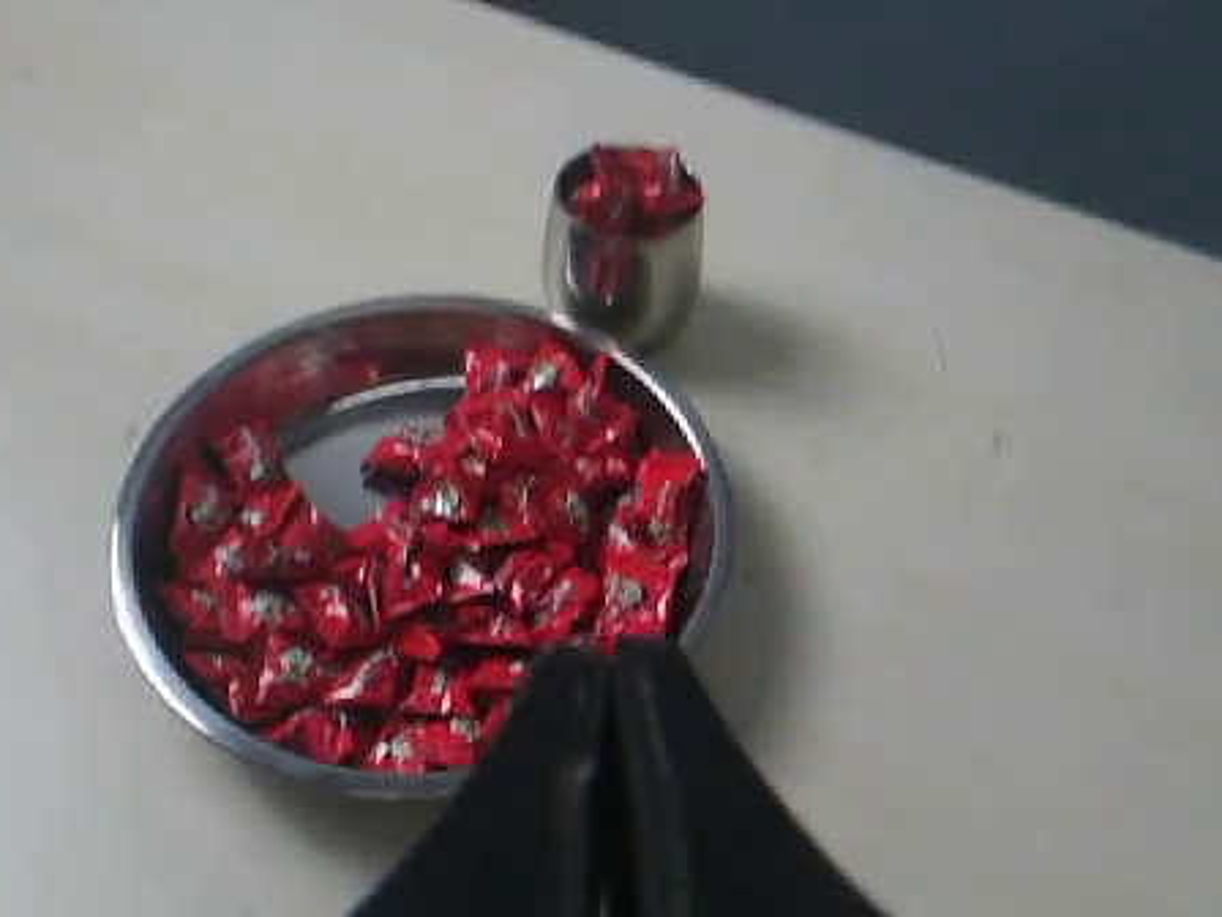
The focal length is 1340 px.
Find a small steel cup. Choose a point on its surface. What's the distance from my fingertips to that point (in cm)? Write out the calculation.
Where the fingertips would meet: pixel (611, 737), depth ~ 12.0 cm
Small steel cup: pixel (623, 274), depth ~ 57.8 cm
Forward = object depth - fingertip depth = 57.8 - 12.0 = 45.8 cm
Right of the fingertips ~ 0.3 cm
Down from the fingertips ~ -7.7 cm
Distance = sqrt(forward**2 + right**2 + down**2) = sqrt(45.8**2 + 0.3**2 + (-7.7)**2) = 46.4 cm
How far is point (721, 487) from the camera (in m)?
0.53
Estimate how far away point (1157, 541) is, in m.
0.57
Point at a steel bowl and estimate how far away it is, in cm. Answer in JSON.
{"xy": [328, 361], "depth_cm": 58.5}
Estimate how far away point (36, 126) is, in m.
0.72
